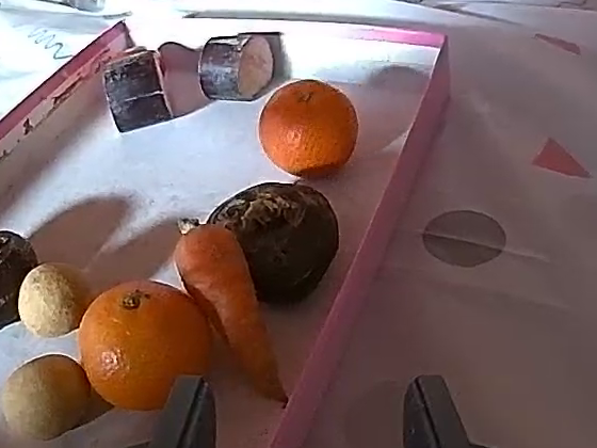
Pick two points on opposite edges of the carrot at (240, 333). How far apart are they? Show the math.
Real size ≈ 5.6 cm
Edge pixels: (194, 225), (268, 397)
Apparent size = √((268 - 194)² + (397 - 225)²) = 187 px
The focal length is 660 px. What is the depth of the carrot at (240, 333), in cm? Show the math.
Distance = focal length · real size / apparent size = 660 · 5.6 / 187 = 19.8 cm
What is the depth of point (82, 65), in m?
0.323
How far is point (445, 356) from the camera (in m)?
0.196
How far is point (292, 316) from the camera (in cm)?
21.2
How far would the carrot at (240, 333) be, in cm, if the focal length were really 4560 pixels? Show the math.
Distance = focal length · real size / apparent size = 4560 · 5.6 / 187 = 136.6 cm
